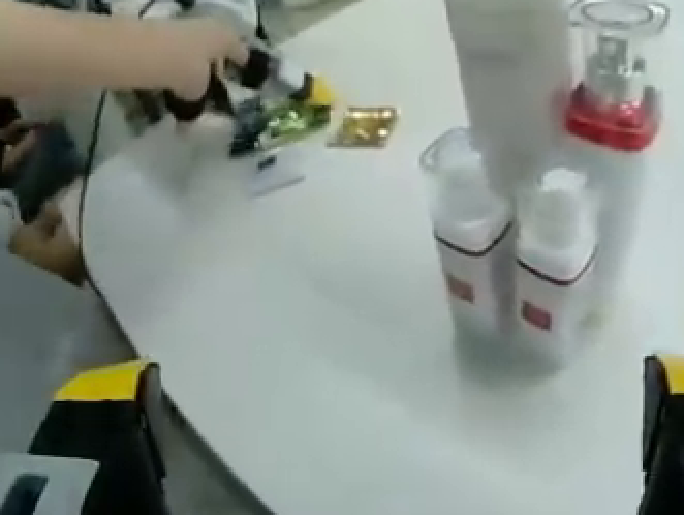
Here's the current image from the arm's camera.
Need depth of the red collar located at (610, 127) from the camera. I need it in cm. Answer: Approximately 13.3 cm.
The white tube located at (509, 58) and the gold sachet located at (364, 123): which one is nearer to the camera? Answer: The white tube, by the look of it.
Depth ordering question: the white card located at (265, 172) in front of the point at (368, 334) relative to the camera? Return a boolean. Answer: false
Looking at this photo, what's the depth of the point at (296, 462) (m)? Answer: I'd estimate 0.223 m.
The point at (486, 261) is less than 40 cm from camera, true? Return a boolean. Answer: true
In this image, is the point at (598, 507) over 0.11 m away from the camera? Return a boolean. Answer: true
